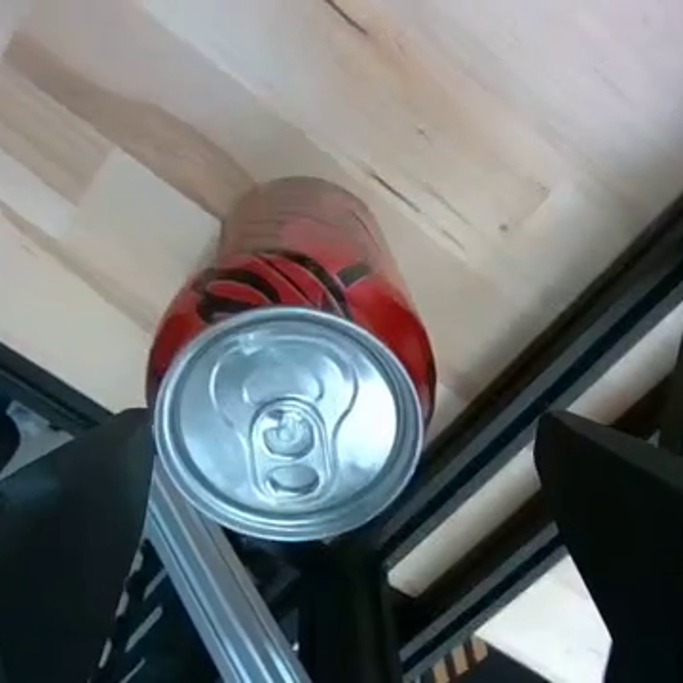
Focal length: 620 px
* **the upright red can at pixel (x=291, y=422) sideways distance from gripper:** left by 13 mm
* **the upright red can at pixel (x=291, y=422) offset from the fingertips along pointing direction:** 14 mm
